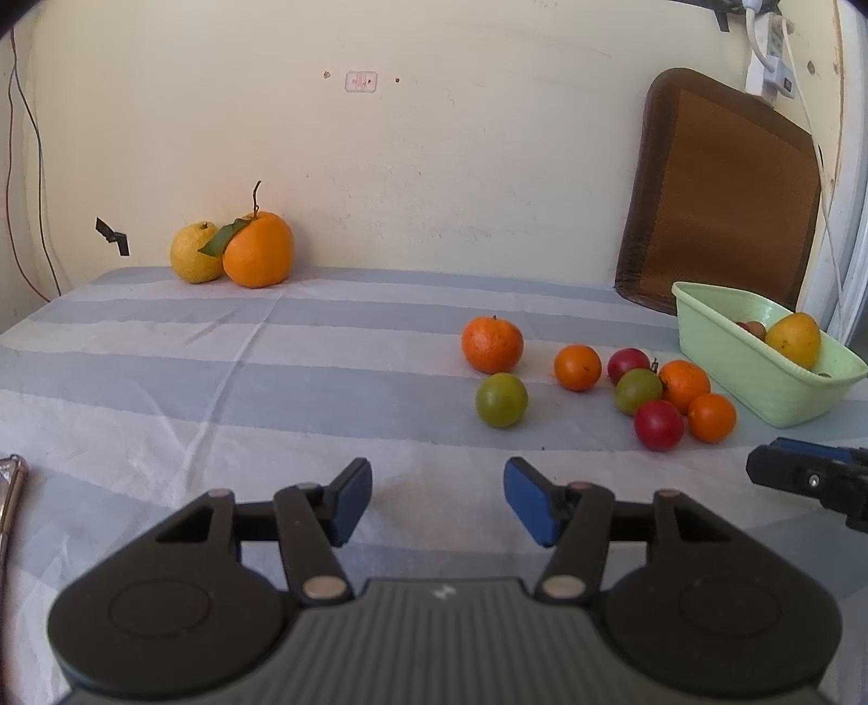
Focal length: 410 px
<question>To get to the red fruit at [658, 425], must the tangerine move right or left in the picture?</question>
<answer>right</answer>
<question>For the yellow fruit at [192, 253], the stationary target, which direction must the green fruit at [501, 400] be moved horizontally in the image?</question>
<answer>left</answer>
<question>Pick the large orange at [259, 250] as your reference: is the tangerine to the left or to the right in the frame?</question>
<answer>right</answer>
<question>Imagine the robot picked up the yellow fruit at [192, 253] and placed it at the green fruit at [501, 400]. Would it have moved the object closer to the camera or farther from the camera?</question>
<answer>closer</answer>
